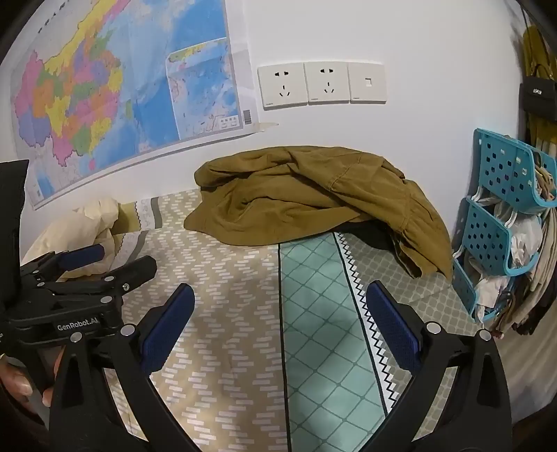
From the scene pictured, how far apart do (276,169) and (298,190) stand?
61 mm

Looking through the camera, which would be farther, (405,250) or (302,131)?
(302,131)

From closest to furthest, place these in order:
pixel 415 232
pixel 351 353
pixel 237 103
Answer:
1. pixel 351 353
2. pixel 415 232
3. pixel 237 103

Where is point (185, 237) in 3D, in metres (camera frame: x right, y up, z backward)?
(-0.170, -0.024, -0.377)

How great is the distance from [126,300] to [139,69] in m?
0.448

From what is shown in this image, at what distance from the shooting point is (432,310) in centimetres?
17.1

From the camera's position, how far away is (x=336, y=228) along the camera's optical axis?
0.309 meters

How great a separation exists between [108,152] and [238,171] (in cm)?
35.7

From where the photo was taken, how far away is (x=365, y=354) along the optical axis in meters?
0.161

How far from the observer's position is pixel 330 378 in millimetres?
151

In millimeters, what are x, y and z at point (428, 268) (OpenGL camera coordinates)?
(178, -52, -203)

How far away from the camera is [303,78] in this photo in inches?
13.27

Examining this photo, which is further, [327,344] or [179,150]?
[179,150]

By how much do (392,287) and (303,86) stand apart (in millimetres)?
369

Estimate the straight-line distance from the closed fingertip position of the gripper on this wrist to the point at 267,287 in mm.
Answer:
134

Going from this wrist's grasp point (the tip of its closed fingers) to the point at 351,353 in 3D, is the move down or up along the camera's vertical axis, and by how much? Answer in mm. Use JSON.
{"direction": "down", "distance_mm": 83}

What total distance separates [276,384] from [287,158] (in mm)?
310

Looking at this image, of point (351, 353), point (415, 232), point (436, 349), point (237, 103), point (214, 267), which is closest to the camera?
point (436, 349)

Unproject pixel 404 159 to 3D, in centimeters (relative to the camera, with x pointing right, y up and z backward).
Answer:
(29.9, 15.3, -42.0)

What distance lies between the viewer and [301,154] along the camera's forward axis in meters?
0.309

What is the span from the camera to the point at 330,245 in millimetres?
293

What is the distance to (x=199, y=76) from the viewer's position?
326mm

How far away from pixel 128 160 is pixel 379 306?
21.24 inches

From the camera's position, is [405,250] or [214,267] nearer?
[405,250]

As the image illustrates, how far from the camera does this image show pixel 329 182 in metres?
0.267

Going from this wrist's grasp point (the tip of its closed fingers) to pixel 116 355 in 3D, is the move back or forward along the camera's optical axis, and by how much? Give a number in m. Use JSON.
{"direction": "back", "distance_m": 0.083}

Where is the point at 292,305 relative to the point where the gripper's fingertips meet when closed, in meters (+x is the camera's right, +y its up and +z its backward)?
(0.017, -0.054, -0.099)
